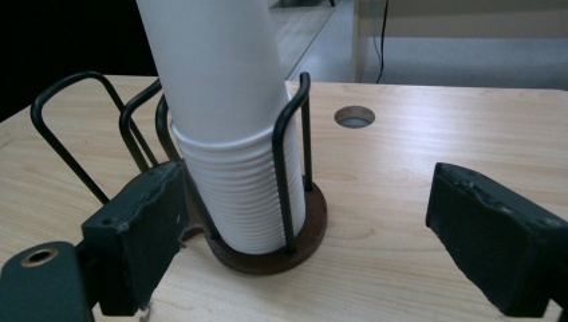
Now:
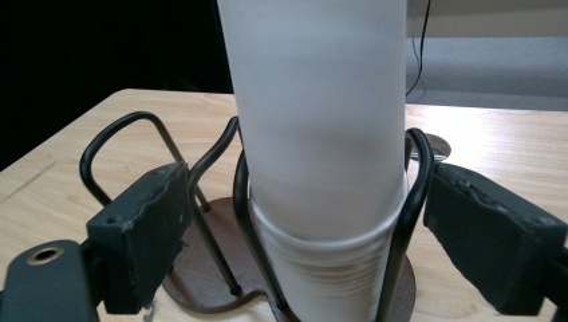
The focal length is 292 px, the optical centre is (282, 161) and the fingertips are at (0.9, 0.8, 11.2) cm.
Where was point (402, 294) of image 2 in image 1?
[314, 222]
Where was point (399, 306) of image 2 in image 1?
[311, 231]
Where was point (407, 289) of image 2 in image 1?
[319, 218]
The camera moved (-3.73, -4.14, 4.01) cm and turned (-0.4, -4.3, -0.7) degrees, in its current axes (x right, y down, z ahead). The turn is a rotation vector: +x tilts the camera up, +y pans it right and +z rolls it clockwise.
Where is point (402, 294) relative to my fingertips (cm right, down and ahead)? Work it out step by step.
Match in image 1: (314, 222)
Lens distortion: small
Without the rotation = (314, 222) rotated by (0.4, 4.3, 0.7) degrees = (336, 221)
Shift in y = 221 - 294 = -73 px
Pixels from centre = 221 - 161 = 60 px
Depth = (focal length * move down - pixels from centre * move ahead) / shift = (292 * (-4.14) - 60 * 4.01) / (-73) = (-1208.88 - 240.6) / (-73) = -1449.48 / (-73) = 19.9 cm
Right of the camera = (x - centre x) * depth / focal length = (402 - 282) * 19.9 / 292 = 8.2 cm
Down from the camera = (y - centre y) * depth / focal length = (294 - 161) * 19.9 / 292 = 9.1 cm
From the fingertips = (right, down, depth) - fingertips = (8.2, 9.1, 19.9) - (0.9, 0.8, 11.2) = (7.3, 8.3, 8.7) cm
If I closed now, would that point be between the fingertips? no
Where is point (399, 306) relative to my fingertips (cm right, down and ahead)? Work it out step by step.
Match in image 1: (311, 231)
Lens distortion: small
Without the rotation = (311, 231) rotated by (0.4, 4.3, 0.7) degrees = (332, 230)
Shift in y = 230 - 306 = -76 px
Pixels from centre = 230 - 161 = 69 px
Depth = (focal length * move down - pixels from centre * move ahead) / shift = (292 * (-4.14) - 69 * 4.01) / (-76) = (-1208.88 - 276.69) / (-76) = -1485.57 / (-76) = 19.5 cm
Right of the camera: about 8.0 cm
Down from the camera: about 9.8 cm
From the fingertips = (right, down, depth) - fingertips = (8.0, 9.8, 19.5) - (0.9, 0.8, 11.2) = (7.1, 9.0, 8.3) cm
If I closed now, would that point be between the fingertips? no
